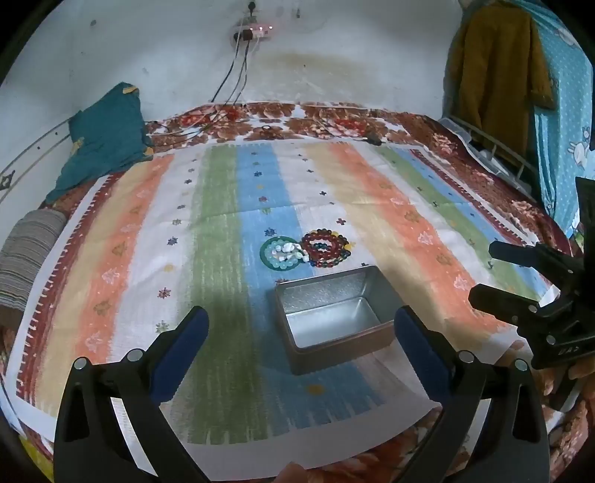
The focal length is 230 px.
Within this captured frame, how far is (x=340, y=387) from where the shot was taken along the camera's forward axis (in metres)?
0.222

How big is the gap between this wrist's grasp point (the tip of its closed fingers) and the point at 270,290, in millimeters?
209

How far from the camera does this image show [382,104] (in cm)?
100.4

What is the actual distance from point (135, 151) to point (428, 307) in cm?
97.1

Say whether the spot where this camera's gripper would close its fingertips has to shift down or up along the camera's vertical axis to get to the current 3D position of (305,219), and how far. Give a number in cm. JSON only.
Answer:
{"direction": "up", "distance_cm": 8.6}

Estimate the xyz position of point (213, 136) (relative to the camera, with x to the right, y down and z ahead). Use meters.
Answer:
(-0.330, -0.409, 0.745)

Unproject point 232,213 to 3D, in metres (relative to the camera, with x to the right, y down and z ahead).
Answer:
(-0.140, -0.064, 0.450)

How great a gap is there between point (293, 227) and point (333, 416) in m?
0.329

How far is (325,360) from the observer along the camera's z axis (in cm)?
22.6

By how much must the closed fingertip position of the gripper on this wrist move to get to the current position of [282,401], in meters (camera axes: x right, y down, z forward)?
(-0.021, 0.138, 0.079)

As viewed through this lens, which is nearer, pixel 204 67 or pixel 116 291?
pixel 116 291

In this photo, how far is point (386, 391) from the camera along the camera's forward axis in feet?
0.703

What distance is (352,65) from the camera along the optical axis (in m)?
0.837

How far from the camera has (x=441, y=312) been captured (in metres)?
0.313

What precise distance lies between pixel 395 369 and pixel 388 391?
3.4 centimetres

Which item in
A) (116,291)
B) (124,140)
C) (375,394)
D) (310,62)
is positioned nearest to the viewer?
(375,394)

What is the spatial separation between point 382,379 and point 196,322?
234 millimetres

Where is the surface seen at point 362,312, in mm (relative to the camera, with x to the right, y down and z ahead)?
(87, 96, 308)

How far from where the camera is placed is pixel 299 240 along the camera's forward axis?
1.348 feet

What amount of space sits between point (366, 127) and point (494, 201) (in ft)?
2.069

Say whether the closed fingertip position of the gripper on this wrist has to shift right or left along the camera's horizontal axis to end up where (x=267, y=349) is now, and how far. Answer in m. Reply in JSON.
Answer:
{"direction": "left", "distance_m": 0.042}

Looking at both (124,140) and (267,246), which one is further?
(124,140)

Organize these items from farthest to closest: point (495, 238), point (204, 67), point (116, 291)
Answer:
point (204, 67) > point (495, 238) > point (116, 291)

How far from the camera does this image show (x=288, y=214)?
45.8cm

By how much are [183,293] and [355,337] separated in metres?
0.249

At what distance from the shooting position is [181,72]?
0.692 meters

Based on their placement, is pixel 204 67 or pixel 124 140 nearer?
pixel 124 140
